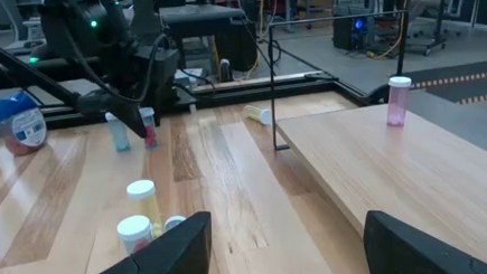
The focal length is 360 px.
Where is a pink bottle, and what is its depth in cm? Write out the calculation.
Location: (400, 83)
Endpoints: (392, 125), (401, 77)
Span in pixels = √((401 − 392)² + (125 − 77)²) = 49 px
Physical span ≈ 6.5 cm
Distance from the camera = focal length × physical span ÷ span in pixels = 360 × 6.5 ÷ 49 = 47.8 cm
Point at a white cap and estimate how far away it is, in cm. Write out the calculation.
Location: (141, 189)
Endpoints: (127, 193), (154, 186)
Span in pixels = √((154 − 127)² + (193 − 186)²) = 28 px
Physical span ≈ 2.7 cm
Distance from the camera = focal length × physical span ÷ span in pixels = 360 × 2.7 ÷ 28 = 34.7 cm
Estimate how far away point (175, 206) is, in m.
0.43
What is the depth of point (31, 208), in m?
0.45
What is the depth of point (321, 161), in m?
0.41
